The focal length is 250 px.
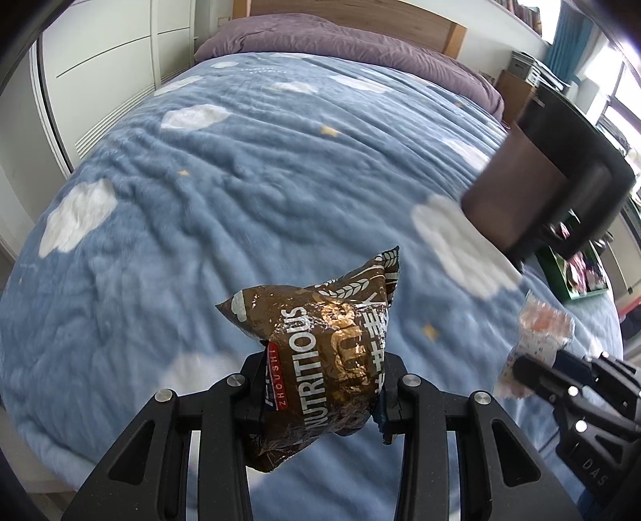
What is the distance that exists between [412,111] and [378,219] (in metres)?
0.433

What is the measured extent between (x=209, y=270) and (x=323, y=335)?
16.7 centimetres

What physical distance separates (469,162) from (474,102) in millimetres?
902

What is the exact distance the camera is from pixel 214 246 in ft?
0.706

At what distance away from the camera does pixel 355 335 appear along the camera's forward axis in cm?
7.5

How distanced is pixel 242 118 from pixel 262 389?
0.418m

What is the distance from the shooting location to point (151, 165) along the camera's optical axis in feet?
0.871

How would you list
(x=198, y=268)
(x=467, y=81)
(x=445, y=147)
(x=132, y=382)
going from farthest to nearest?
(x=467, y=81) → (x=445, y=147) → (x=198, y=268) → (x=132, y=382)

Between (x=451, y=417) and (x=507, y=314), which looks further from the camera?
(x=507, y=314)

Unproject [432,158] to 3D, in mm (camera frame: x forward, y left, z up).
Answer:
(356, -188, 189)

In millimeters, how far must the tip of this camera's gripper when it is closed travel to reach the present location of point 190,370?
114

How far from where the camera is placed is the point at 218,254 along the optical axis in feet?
0.696

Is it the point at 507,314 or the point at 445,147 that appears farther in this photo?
the point at 445,147

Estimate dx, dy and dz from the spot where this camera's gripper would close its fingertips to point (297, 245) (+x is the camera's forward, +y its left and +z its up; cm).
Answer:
(9.9, 2.2, 5.8)

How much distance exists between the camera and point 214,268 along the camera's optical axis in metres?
0.205

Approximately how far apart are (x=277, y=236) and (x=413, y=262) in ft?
0.450

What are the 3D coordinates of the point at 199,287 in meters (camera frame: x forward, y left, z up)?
(0.196, 0.106, -0.015)

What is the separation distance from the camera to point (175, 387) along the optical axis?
149 millimetres

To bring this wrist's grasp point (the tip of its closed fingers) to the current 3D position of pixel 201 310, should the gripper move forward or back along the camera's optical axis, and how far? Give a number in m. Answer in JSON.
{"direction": "forward", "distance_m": 0.056}

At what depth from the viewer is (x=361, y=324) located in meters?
0.078

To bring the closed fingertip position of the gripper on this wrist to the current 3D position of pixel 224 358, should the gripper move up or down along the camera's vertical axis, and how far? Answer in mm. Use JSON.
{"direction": "down", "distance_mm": 33}

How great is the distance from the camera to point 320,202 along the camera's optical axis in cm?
25.8

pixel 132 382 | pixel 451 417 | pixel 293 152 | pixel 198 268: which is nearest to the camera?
pixel 451 417

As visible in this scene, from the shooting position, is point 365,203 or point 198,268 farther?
point 365,203

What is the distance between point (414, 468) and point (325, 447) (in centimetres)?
13.9

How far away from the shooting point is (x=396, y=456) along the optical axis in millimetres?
144

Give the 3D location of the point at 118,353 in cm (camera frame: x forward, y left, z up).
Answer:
(15.0, 17.7, -7.2)
